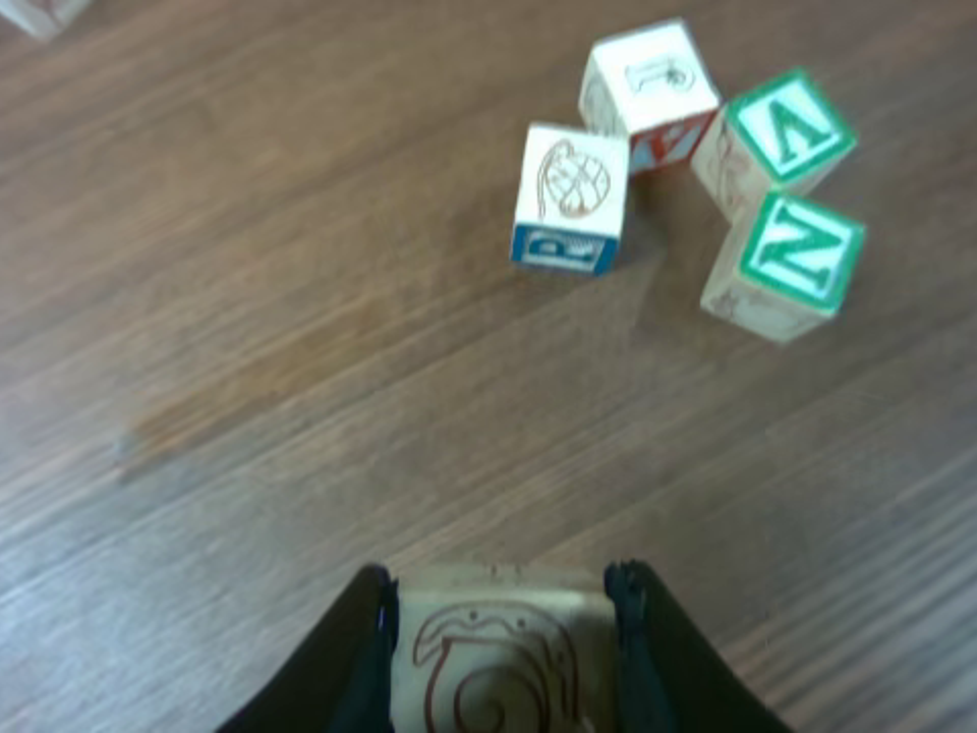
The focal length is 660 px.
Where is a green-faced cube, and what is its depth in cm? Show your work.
Pixel: (782, 271)
Edge pixels: (758, 332), (811, 204)
Size in the image = √((811 − 758)² + (332 − 204)²) = 139 px
Real size ≈ 3.9 cm
Depth = focal length × real size / size in the image = 660 × 3.9 / 139 = 18.5 cm
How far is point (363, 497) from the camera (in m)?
0.191
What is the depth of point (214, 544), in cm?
18.7
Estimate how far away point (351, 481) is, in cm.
19.2
